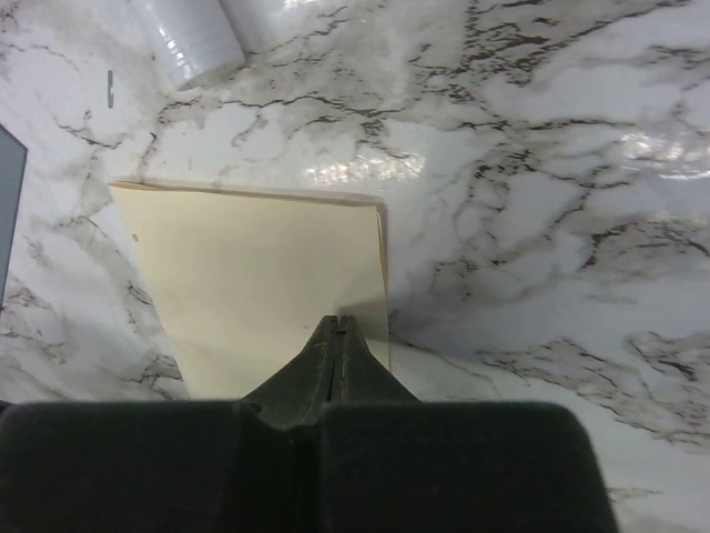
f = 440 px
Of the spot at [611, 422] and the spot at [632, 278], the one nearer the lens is the spot at [632, 278].
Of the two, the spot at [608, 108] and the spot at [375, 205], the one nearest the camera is the spot at [608, 108].
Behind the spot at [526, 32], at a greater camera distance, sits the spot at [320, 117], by 0.027 m.
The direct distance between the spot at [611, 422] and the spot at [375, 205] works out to 0.098 m.
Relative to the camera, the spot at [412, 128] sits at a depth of 0.109 m.
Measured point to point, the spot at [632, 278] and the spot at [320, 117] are 0.090 m apart.
